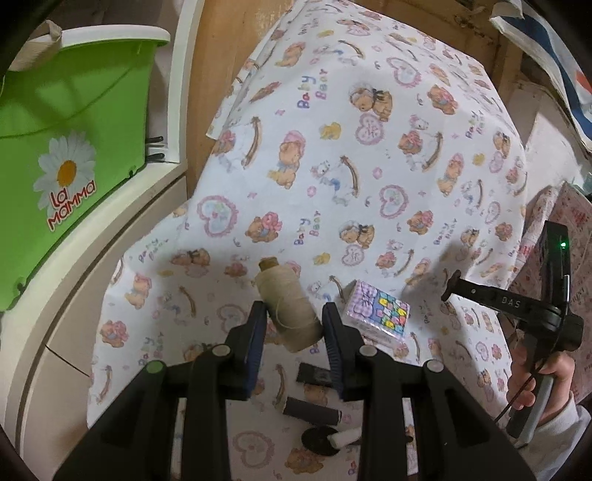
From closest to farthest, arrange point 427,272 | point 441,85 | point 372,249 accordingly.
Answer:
point 441,85
point 372,249
point 427,272

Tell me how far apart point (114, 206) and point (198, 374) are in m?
0.343

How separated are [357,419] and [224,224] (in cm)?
21.5

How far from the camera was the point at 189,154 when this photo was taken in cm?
41.9

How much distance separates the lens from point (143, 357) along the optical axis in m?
0.161

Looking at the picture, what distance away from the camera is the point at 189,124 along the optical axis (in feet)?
1.261

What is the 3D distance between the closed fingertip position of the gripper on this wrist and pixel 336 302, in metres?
0.140

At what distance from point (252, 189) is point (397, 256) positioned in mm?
178

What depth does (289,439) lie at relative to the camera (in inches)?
5.54

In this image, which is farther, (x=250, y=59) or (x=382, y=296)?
(x=250, y=59)

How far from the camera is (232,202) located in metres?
0.175

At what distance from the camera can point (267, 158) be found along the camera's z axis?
168 millimetres

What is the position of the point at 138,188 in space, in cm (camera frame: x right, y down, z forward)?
(-26.8, -10.4, 31.3)

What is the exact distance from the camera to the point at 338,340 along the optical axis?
84 mm

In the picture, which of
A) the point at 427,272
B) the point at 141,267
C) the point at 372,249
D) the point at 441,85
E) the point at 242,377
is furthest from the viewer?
the point at 427,272

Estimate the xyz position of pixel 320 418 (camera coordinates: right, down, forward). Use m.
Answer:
(0.023, 0.143, 0.152)

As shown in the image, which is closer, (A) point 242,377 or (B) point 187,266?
(A) point 242,377

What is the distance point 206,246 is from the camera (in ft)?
0.612

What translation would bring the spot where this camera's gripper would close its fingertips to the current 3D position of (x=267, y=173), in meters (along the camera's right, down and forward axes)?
(-0.021, -0.096, 0.044)

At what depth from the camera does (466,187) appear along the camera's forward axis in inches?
7.58

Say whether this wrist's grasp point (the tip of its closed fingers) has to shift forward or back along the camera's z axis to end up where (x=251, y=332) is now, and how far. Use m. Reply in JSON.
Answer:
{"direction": "back", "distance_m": 0.043}

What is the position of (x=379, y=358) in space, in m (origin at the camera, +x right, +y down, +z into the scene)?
(0.030, 0.039, 0.070)

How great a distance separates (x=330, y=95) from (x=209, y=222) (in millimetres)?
146

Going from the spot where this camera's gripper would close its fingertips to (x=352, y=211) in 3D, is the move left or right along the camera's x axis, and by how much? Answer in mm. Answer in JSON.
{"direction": "right", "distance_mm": 57}

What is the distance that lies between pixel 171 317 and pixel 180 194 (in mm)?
330

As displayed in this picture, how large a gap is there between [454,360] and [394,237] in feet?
0.630

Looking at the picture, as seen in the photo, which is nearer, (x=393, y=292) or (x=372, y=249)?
(x=372, y=249)
